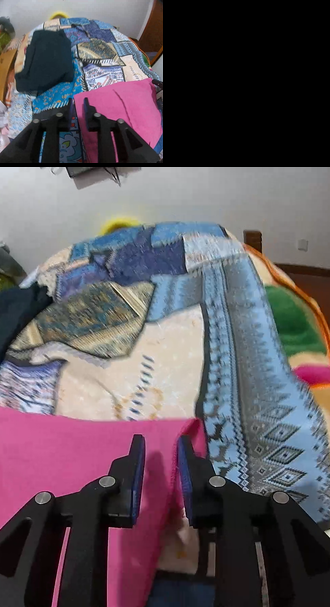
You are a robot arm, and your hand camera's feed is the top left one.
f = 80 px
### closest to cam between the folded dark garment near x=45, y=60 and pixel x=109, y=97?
pixel x=109, y=97

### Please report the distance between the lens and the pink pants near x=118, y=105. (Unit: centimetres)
roughly 14.0 cm

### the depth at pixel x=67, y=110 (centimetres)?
roughly 9.1 cm

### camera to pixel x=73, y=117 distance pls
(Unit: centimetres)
roughly 14.3 cm

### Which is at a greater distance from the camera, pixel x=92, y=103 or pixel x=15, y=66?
pixel x=15, y=66

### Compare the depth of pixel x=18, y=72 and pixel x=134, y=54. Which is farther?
pixel x=134, y=54

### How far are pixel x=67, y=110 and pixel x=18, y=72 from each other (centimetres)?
roughly 28.7 cm

